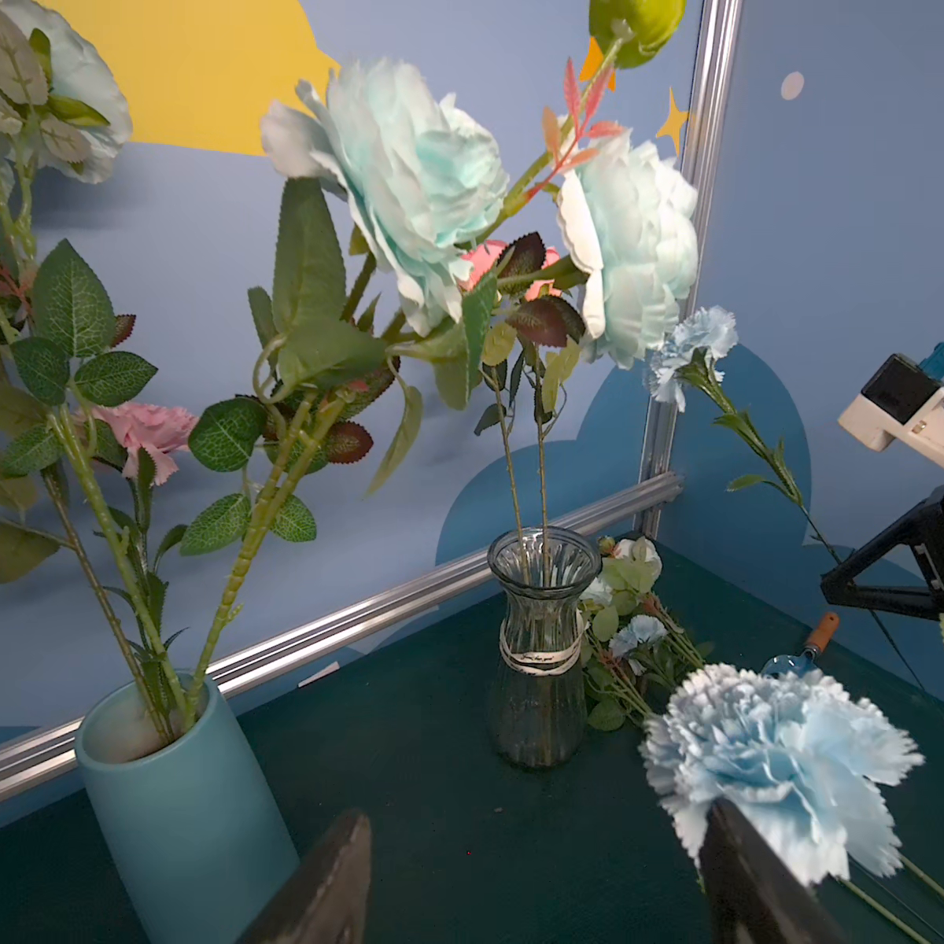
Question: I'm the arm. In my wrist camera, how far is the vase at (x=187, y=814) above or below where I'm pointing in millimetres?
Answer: down: 178

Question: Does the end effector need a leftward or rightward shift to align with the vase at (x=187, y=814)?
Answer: left

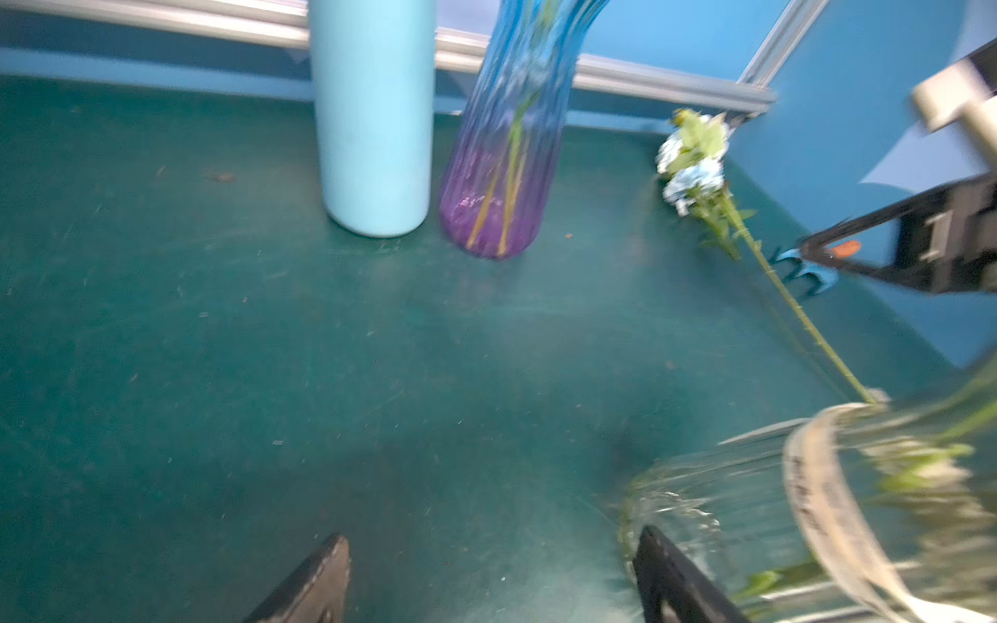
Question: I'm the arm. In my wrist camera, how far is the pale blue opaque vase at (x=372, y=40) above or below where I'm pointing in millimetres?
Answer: up: 141

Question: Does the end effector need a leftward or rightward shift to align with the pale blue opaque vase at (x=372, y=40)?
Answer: left

